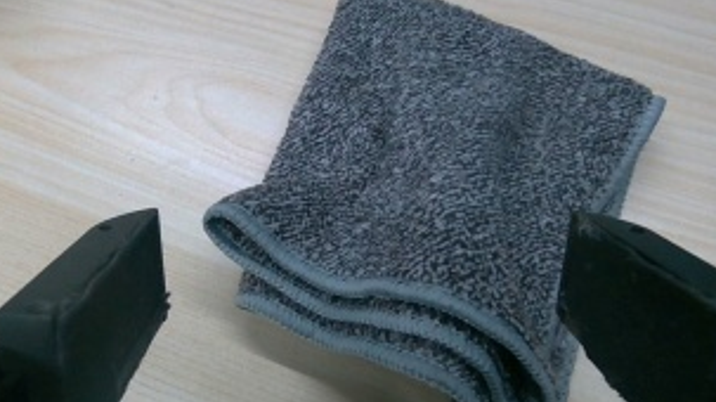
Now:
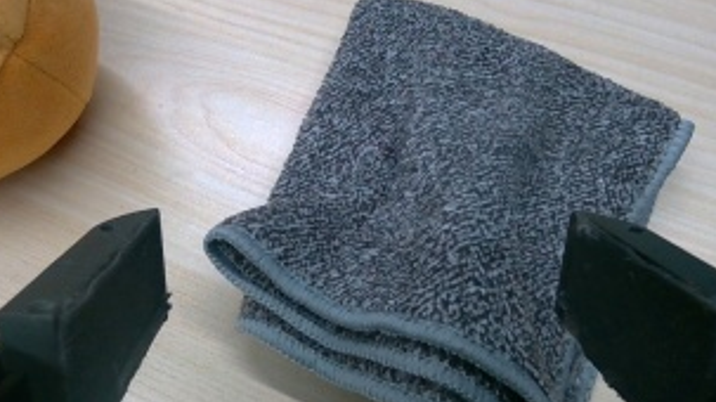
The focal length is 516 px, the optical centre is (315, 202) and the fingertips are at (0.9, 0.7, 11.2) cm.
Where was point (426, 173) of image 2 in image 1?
[413, 150]
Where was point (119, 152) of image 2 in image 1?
[115, 143]
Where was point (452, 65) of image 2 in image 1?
[435, 48]
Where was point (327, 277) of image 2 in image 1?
[321, 251]
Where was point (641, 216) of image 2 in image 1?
[619, 187]
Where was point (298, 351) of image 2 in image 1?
[296, 322]
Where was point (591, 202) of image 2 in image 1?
[571, 174]
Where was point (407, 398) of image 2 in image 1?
[401, 356]
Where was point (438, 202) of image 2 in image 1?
[425, 174]
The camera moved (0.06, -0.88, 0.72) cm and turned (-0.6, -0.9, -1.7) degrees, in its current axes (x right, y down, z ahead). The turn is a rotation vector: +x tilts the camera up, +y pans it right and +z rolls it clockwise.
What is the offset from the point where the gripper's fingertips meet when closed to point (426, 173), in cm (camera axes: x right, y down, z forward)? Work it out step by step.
Same point in image 1: (413, 150)
Lens distortion: small
Corrected for the turn = (413, 150) rotated by (0.6, 0.9, 1.7) degrees = (423, 147)
Disparity in y = 147 - 173 = -26 px
Pixels from centre = 147 - 202 = -55 px
Depth = (focal length × move down - pixels from centre × move ahead) / disparity = (516 × (-0.88) - (-55) × 0.72) / (-26) = (-454.08 - (-39.6)) / (-26) = -414.48 / (-26) = 15.9 cm
Right of the camera = (x - centre x) × depth / focal length = (426 - 315) × 15.9 / 516 = 3.4 cm
Down from the camera = (y - centre y) × depth / focal length = (173 - 202) × 15.9 / 516 = -0.9 cm
Offset = (right, down, depth) - fingertips = (3.4, -0.9, 15.9) - (0.9, 0.7, 11.2) = (2.5, -1.6, 4.7) cm
Between the fingers? no
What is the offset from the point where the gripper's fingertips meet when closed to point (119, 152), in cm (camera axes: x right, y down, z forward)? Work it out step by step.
Same point in image 1: (115, 143)
Lens distortion: small
Corrected for the turn = (115, 143) rotated by (0.6, 0.9, 1.7) degrees = (126, 132)
Disparity in y = 132 - 152 = -20 px
Pixels from centre = 132 - 202 = -70 px
Depth = (focal length × move down - pixels from centre × move ahead) / disparity = (516 × (-0.88) - (-70) × 0.72) / (-20) = (-454.08 - (-50.4)) / (-20) = -403.68 / (-20) = 20.2 cm
Right of the camera = (x - centre x) × depth / focal length = (119 - 315) × 20.2 / 516 = -7.7 cm
Down from the camera = (y - centre y) × depth / focal length = (152 - 202) × 20.2 / 516 = -2.0 cm
Offset = (right, down, depth) - fingertips = (-7.7, -2.0, 20.2) - (0.9, 0.7, 11.2) = (-8.6, -2.7, 9.0) cm
Between the fingers? no
